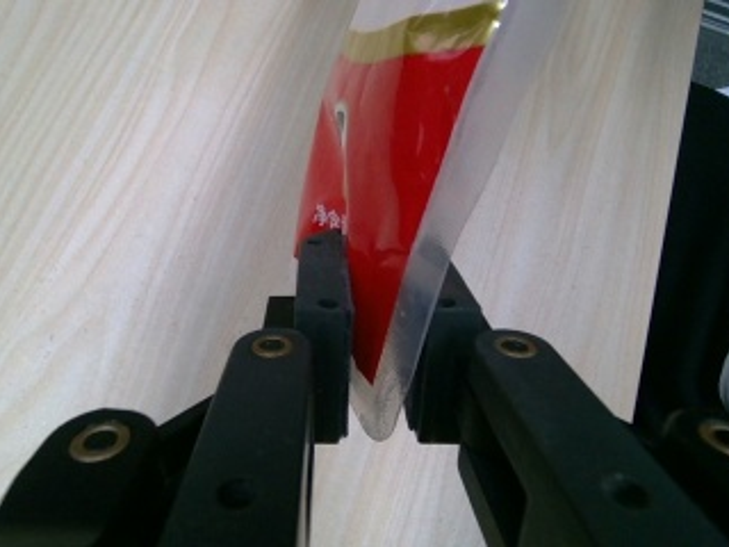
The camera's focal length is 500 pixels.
range offset the surface at 194,128 behind the bag at pixel 399,331	16.1 centimeters
the surface at 105,85 depth	24.5 centimeters
the surface at 623,270 or the surface at 424,327 in front	The surface at 424,327
the surface at 420,374 or the surface at 51,324 in front	The surface at 420,374
dist the bag at pixel 399,331 to the surface at 623,270	20.5 centimeters
the surface at 144,147 camera depth	23.7 centimeters
